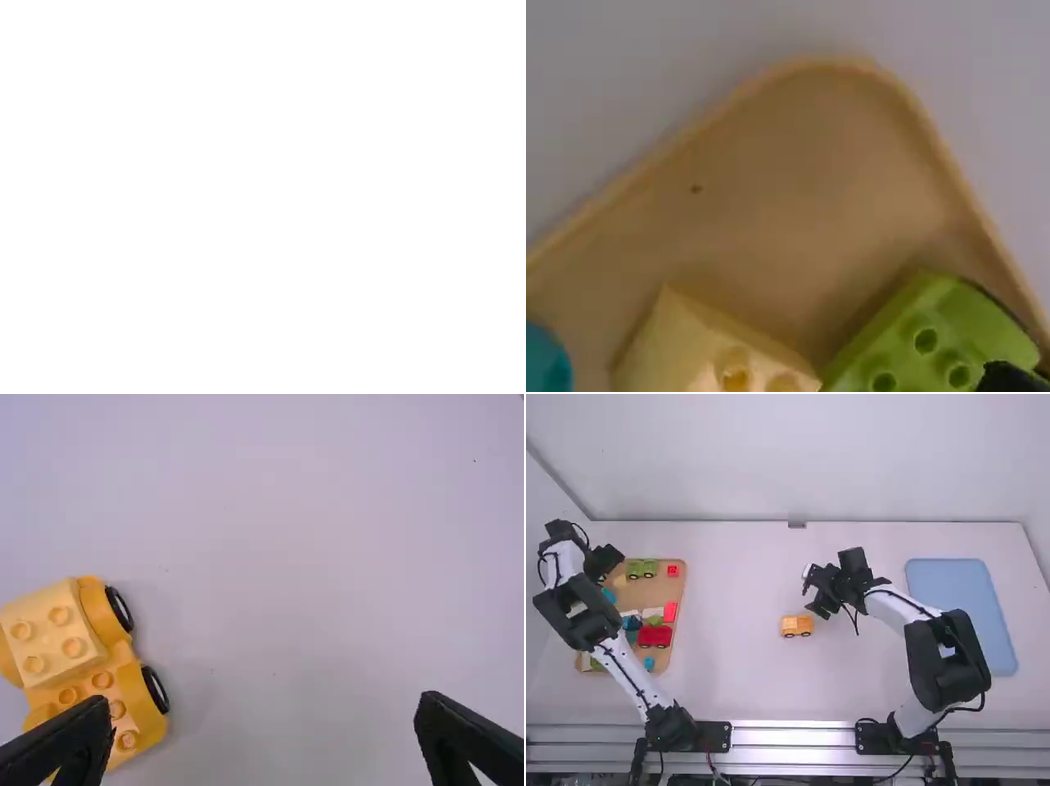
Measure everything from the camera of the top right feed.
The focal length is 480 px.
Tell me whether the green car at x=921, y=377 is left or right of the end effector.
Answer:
right
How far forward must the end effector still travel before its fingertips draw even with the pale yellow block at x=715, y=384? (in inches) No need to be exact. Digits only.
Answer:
1
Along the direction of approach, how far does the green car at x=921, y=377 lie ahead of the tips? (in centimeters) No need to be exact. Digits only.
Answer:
3
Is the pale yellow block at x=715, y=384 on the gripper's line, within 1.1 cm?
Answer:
No.
